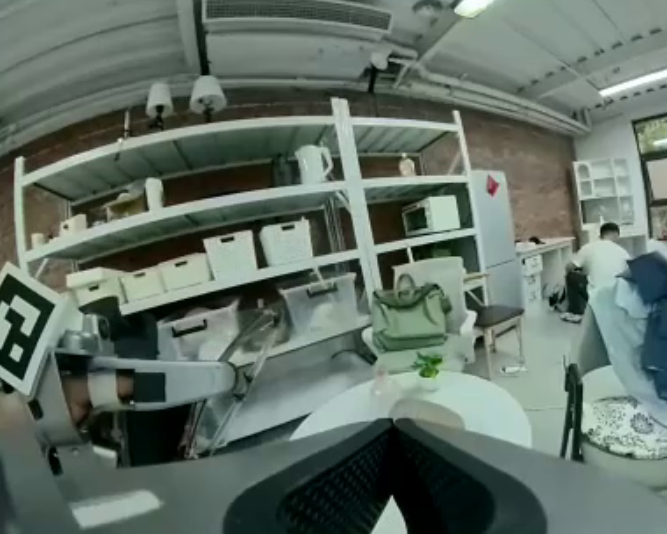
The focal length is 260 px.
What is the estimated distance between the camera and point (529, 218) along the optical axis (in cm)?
289.9

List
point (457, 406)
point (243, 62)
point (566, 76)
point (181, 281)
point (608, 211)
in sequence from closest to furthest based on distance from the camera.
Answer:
1. point (457, 406)
2. point (181, 281)
3. point (243, 62)
4. point (566, 76)
5. point (608, 211)

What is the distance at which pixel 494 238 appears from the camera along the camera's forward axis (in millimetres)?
1947

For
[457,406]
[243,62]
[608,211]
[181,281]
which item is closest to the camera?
[457,406]

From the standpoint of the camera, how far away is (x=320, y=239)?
7.130ft

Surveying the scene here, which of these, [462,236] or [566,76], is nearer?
[462,236]

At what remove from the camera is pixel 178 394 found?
6.58 inches

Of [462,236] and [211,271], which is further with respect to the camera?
[462,236]

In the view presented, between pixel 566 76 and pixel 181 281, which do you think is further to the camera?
pixel 566 76

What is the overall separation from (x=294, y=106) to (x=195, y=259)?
5.198 ft

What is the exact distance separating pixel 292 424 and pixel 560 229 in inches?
170.83

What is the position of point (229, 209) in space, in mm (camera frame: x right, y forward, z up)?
(-607, 1548, 329)

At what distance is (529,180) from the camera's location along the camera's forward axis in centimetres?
292.4

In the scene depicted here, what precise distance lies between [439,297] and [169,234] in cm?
186.9

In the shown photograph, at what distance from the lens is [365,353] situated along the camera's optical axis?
79.32 inches

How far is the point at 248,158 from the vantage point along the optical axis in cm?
197.4

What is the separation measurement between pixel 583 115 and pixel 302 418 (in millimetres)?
5633

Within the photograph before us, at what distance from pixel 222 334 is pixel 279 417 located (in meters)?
0.613

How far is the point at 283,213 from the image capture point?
2.084 metres

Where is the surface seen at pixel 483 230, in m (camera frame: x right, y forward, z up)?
(1.189, 1.907, 0.314)

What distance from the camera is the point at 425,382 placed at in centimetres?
55.8

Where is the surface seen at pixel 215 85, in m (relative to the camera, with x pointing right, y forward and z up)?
(-0.751, 1.449, 1.079)

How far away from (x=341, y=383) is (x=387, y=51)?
251.6 centimetres
